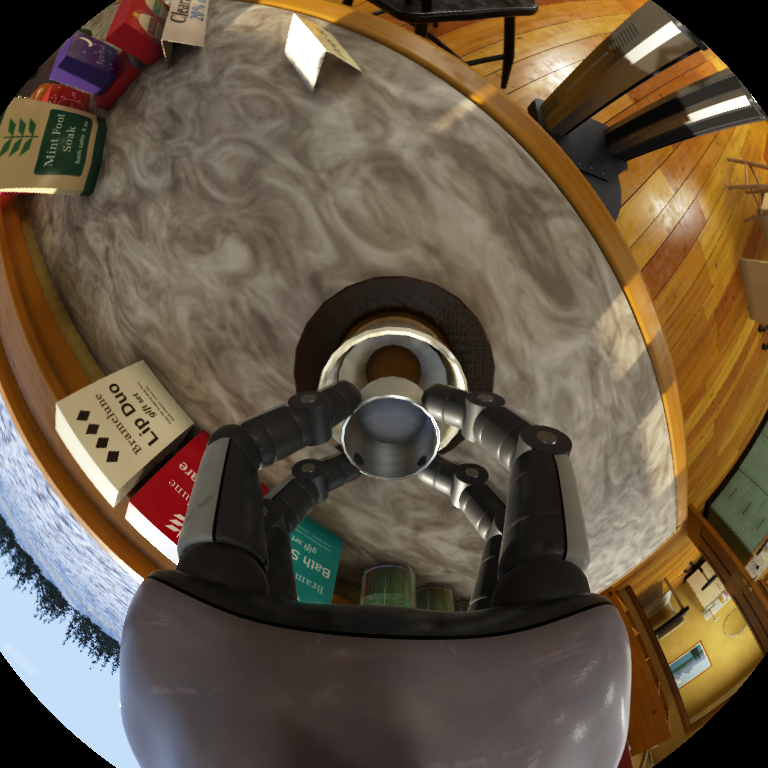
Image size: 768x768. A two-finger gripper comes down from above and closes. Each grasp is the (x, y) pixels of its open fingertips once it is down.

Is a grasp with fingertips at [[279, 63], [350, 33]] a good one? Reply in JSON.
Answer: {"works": true}

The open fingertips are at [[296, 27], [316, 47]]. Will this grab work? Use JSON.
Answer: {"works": false, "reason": "finger_hits_object"}

